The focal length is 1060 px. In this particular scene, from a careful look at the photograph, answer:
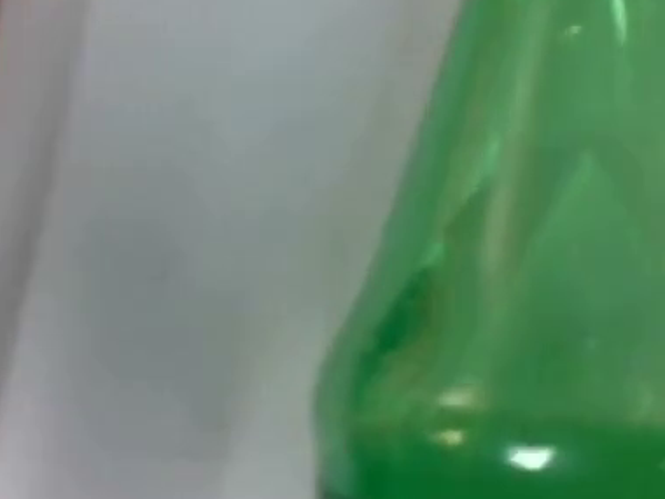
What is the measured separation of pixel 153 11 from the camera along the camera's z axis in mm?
152

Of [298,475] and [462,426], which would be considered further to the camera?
[298,475]

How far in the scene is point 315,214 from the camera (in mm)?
153

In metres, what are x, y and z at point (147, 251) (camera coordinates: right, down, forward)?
(-0.026, 0.000, 0.152)

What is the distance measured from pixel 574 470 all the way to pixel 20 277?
0.086m

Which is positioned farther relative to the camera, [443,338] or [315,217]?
[315,217]

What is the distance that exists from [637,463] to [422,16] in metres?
0.078

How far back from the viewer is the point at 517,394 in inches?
4.15

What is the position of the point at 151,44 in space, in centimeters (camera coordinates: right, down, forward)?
(-2.6, -2.9, 15.2)

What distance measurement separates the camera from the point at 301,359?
0.503 ft

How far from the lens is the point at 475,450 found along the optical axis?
0.103m

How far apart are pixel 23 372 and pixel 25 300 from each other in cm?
1.0

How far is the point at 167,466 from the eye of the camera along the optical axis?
15.2 cm

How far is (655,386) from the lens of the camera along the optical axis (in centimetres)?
10.4

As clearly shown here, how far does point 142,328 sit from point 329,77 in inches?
1.76

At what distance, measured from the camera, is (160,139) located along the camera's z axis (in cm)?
15.2

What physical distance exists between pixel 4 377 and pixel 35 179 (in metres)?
0.029

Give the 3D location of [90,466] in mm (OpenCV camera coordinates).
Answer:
(-35, 31, 151)

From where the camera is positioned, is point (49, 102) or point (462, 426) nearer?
point (462, 426)

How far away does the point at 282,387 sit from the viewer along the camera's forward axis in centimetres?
15.3
